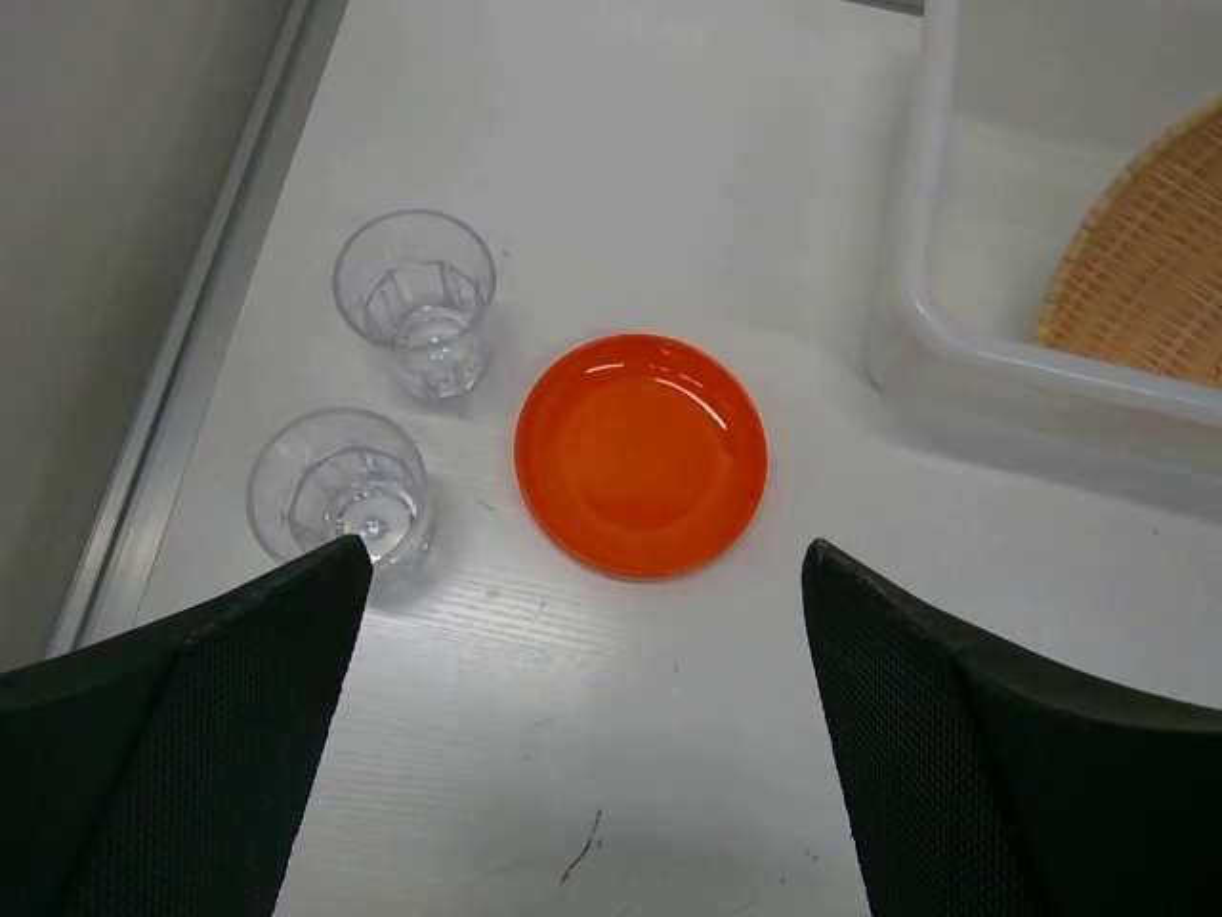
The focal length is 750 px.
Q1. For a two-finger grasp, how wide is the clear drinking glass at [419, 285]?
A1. around 3.9 inches

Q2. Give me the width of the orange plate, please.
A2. around 5.9 inches

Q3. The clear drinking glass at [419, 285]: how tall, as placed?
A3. around 3.3 inches

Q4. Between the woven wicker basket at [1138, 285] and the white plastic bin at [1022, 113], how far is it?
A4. around 6.3 inches

